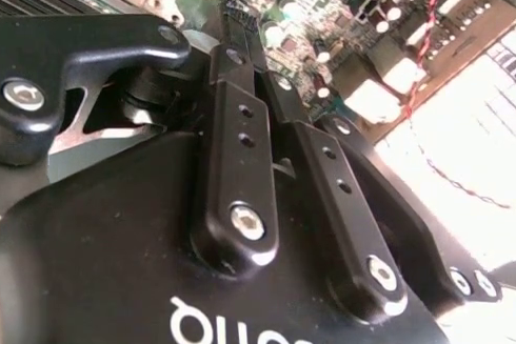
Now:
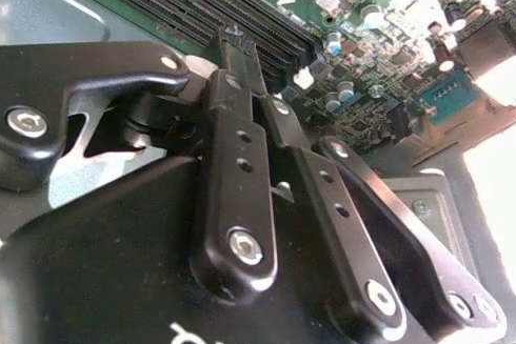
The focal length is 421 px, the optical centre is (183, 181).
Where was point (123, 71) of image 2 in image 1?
moved
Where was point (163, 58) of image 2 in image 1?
moved
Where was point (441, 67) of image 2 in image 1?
[319, 94]
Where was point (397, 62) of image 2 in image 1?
hidden
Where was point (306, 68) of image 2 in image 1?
hidden
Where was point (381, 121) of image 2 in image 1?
hidden
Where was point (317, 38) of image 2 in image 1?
hidden
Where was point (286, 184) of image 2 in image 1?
moved
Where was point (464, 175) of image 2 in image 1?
hidden
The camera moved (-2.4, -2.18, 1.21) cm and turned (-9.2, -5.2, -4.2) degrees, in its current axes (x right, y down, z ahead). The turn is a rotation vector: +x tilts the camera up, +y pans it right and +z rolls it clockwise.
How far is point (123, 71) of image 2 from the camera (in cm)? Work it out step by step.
In image 1: it moved, so can't triangulate
Depth ≈ 9.5 cm
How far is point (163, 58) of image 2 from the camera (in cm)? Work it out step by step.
In image 1: it moved, so can't triangulate
Depth ≈ 10.6 cm
